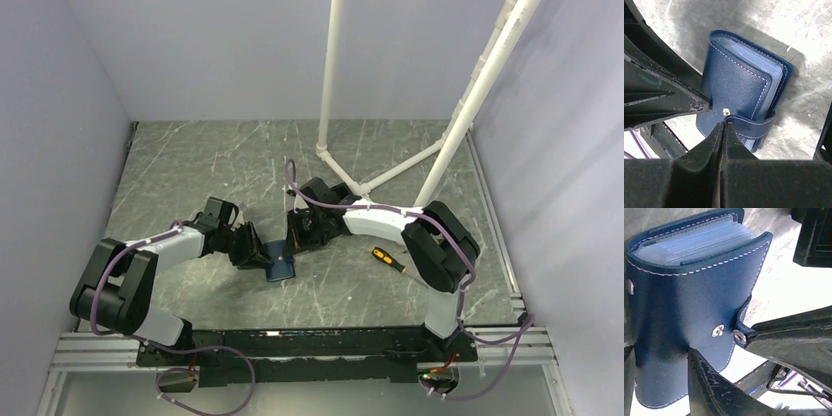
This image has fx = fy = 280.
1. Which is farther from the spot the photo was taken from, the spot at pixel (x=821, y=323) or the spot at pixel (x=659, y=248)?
spot at pixel (x=821, y=323)
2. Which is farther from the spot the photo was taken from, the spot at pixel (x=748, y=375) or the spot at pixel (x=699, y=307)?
spot at pixel (x=748, y=375)
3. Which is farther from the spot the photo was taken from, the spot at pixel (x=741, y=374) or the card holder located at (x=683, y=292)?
spot at pixel (x=741, y=374)
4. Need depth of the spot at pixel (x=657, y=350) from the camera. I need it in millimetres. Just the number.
132
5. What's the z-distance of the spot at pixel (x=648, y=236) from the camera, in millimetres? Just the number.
116
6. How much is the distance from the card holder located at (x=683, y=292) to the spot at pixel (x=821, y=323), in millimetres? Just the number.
71
